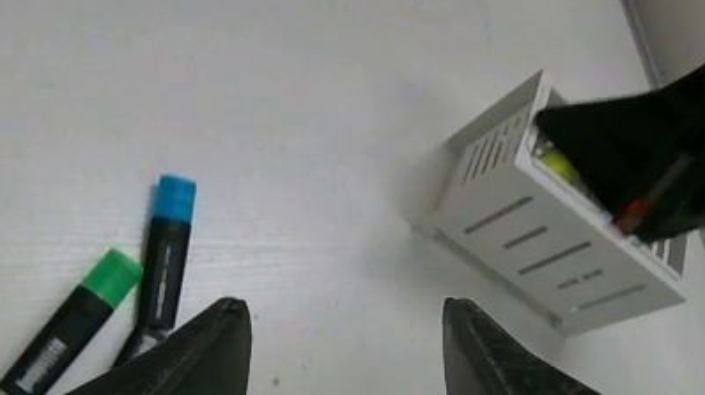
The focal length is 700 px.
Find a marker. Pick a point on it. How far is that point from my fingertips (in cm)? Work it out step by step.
Where the fingertips would meet: at (344, 311), depth ~ 14.9 cm
Marker: at (116, 273), depth ~ 42.6 cm
Forward = object depth - fingertip depth = 42.6 - 14.9 = 27.7 cm
Right of the fingertips ~ -15.2 cm
Down from the fingertips ~ 0.7 cm
Total distance = sqrt(forward**2 + right**2 + down**2) = sqrt(27.7**2 + (-15.2)**2 + 0.7**2) = 31.6 cm
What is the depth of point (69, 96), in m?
0.465
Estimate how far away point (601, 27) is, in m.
0.849
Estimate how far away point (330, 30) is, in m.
0.610
